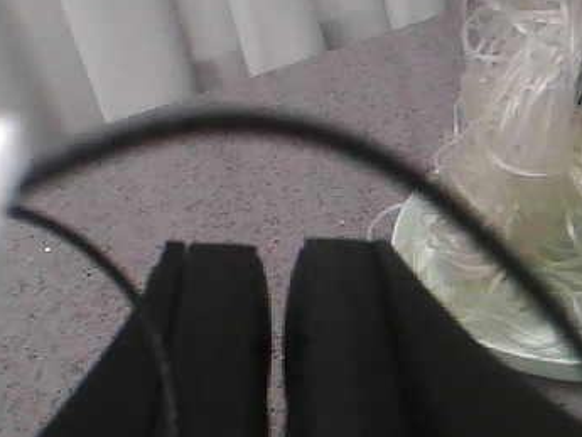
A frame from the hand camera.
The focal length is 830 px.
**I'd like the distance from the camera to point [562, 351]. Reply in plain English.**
I'd say 13.1 inches.

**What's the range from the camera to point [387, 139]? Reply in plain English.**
Point [387, 139] sits about 21.4 inches away.

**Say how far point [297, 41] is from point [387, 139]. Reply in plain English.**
They're about 7.6 inches apart.

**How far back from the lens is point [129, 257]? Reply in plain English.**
It's 20.1 inches away.

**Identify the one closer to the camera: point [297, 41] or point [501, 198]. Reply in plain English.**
The nearer one is point [501, 198].

